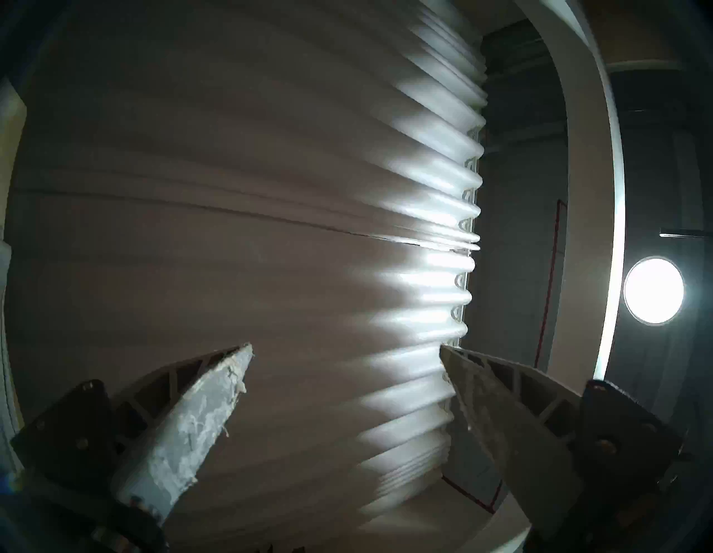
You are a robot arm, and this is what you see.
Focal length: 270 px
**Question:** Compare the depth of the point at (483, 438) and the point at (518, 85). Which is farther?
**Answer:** the point at (518, 85)

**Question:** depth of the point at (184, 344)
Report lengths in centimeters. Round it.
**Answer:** 89 centimetres

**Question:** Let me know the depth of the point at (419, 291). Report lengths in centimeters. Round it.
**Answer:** 160 centimetres

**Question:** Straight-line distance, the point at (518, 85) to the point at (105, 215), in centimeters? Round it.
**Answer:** 326 centimetres

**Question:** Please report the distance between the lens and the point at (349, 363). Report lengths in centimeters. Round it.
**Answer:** 135 centimetres

